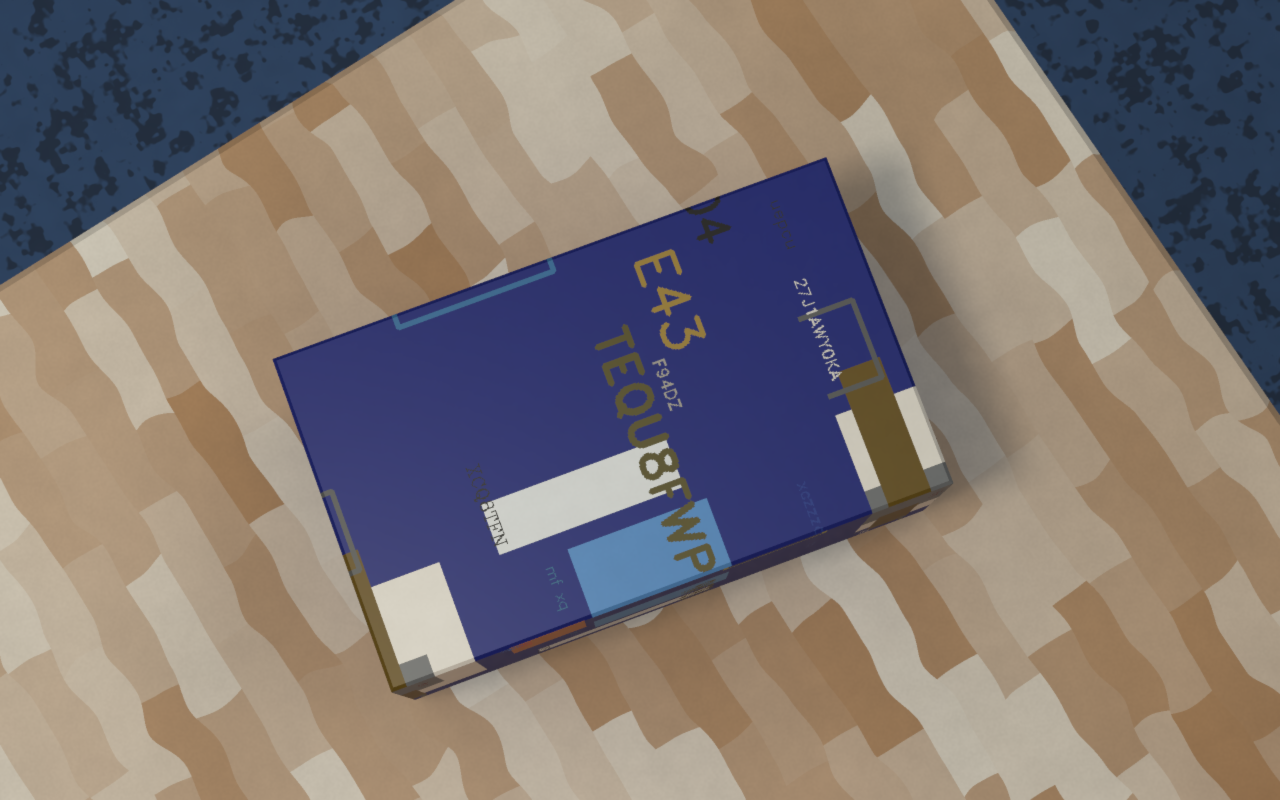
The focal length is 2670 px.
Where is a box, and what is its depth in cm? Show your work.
Pixel: (612, 430)
Endpoints: (334, 532), (892, 327)
Size in pixels = sqrt((892 - 334)^2 + (532 - 327)^2) = 594 px
Real size ≈ 12.7 cm
Depth = focal length * real size / size in pixels = 2670 * 12.7 / 594 = 57.1 cm
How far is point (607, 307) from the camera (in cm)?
57.2
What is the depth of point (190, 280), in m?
0.636
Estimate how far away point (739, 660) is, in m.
0.624
